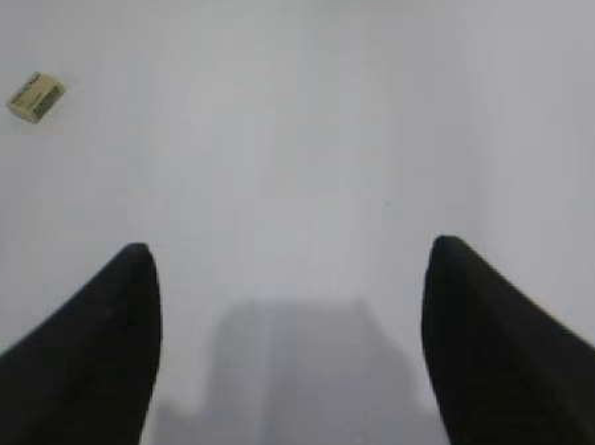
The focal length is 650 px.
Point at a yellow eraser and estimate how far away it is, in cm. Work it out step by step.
Position in the image: (41, 90)
Edges: (19, 116), (52, 78)
Size in pixels = √((52 - 19)² + (116 - 78)²) = 50 px
Physical size ≈ 3.2 cm
Depth = focal length × physical size / size in pixels = 650 × 3.2 / 50 = 41.6 cm
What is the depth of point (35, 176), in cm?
39.9
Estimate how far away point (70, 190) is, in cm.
39.1
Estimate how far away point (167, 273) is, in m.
0.356
